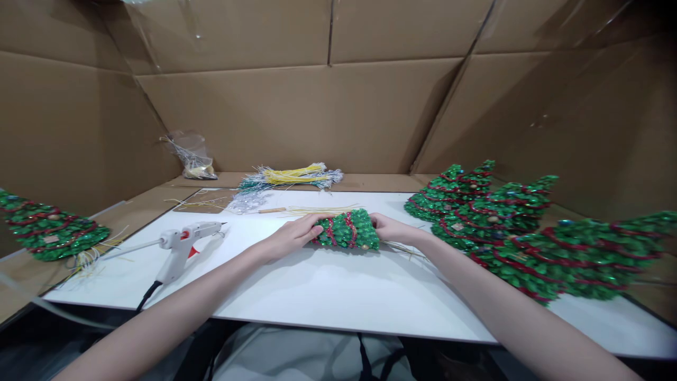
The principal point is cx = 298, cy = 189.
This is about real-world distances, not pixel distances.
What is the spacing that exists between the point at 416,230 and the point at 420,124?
0.503 meters

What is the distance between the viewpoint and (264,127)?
2.002ft

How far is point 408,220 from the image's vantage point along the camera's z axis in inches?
15.80

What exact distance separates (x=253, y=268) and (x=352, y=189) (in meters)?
0.421

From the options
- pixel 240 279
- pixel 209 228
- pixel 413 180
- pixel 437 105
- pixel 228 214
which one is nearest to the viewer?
pixel 240 279

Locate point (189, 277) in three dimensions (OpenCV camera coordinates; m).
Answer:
(-0.185, 0.198, 0.280)

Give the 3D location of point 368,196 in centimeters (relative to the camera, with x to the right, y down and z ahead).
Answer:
(21.4, 2.9, 50.8)

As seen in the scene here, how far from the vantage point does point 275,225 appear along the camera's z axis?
0.400m

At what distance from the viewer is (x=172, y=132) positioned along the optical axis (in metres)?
0.637

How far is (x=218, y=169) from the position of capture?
2.473ft

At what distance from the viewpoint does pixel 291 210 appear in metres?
0.448

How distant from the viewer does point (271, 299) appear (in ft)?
0.797

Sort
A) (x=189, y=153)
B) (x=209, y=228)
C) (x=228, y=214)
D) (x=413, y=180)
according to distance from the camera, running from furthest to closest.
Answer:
(x=189, y=153) > (x=413, y=180) > (x=228, y=214) > (x=209, y=228)

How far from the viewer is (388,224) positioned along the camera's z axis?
11.16 inches

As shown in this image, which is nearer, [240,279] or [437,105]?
[240,279]

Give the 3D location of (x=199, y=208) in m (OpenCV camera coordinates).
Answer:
(-0.280, 0.072, 0.467)

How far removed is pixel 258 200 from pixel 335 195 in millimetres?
240

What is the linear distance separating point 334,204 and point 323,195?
0.064 metres

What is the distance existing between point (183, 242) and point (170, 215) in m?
0.227

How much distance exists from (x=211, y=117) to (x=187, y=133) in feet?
0.449

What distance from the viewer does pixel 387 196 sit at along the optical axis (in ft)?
1.659

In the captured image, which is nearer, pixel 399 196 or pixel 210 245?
pixel 210 245
